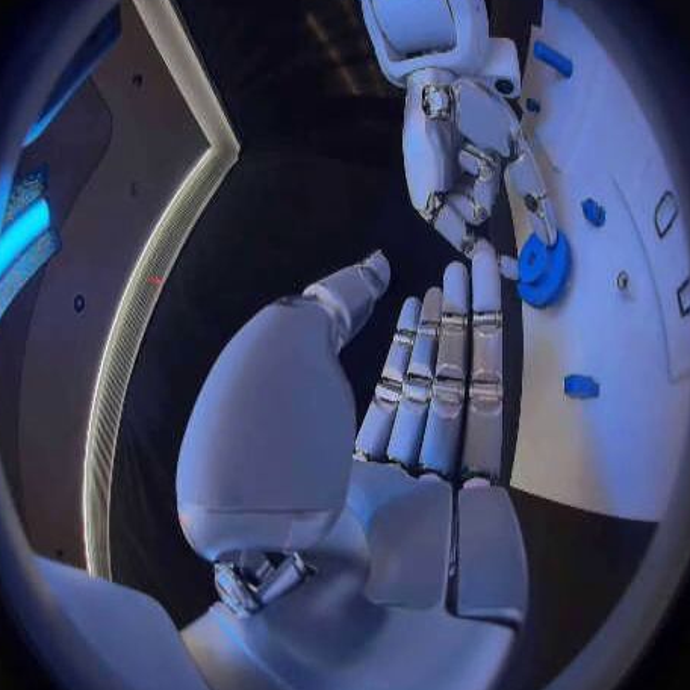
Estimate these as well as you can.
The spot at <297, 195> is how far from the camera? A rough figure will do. Estimated at 92 cm.
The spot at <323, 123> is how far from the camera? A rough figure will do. Estimated at 108 cm.
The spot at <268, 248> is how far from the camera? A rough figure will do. Estimated at 85 cm.
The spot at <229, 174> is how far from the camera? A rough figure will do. Estimated at 126 cm.
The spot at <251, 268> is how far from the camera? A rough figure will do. Estimated at 83 cm.
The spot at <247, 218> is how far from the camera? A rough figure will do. Estimated at 97 cm.
